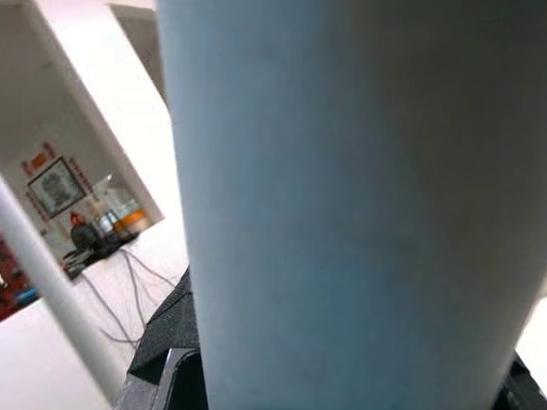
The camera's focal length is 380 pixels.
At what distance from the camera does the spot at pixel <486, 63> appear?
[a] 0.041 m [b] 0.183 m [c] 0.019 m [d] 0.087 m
[a] 0.041 m
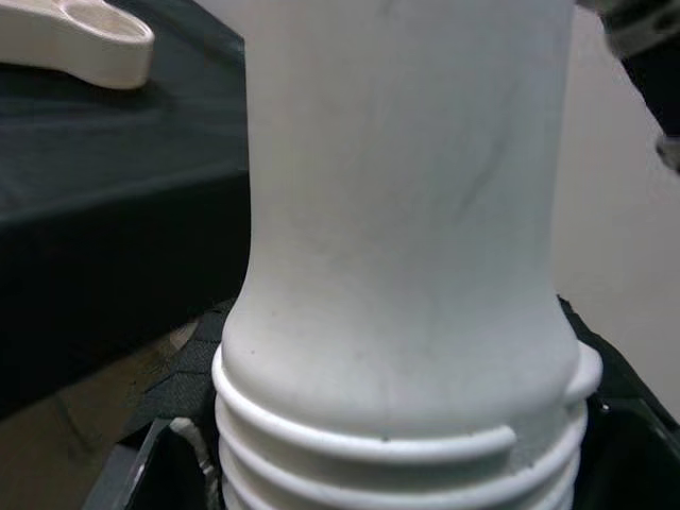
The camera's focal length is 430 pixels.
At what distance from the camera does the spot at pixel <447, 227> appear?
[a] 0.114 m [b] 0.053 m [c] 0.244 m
[b] 0.053 m
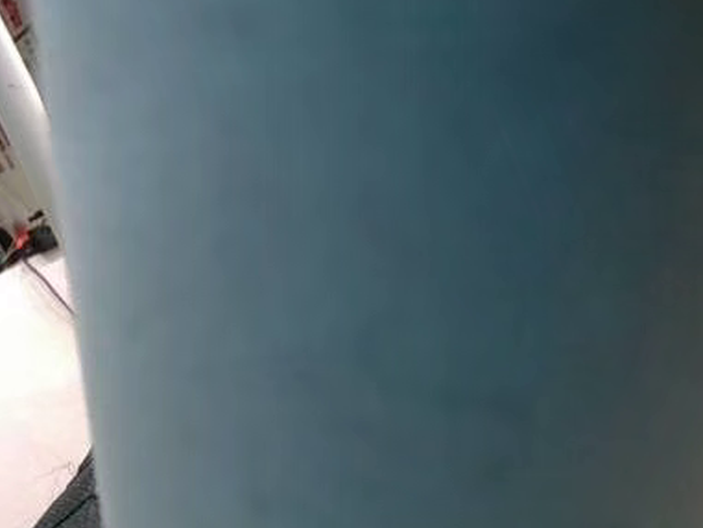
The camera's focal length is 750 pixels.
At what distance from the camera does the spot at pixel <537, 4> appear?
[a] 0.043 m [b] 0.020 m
[a] 0.043 m
